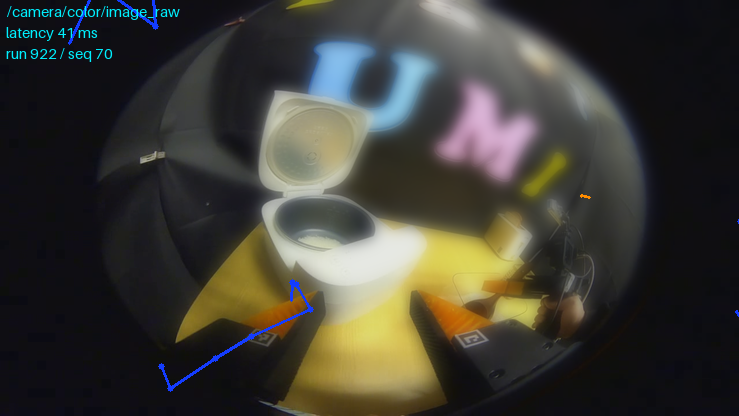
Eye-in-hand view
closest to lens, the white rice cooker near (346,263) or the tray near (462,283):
the white rice cooker
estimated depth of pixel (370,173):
22.2 inches
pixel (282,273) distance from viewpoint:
10.5 inches
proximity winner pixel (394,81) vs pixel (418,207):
pixel (394,81)
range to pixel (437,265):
21.1 inches
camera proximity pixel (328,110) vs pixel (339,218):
pixel (328,110)
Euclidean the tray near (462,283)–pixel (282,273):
19.2 inches
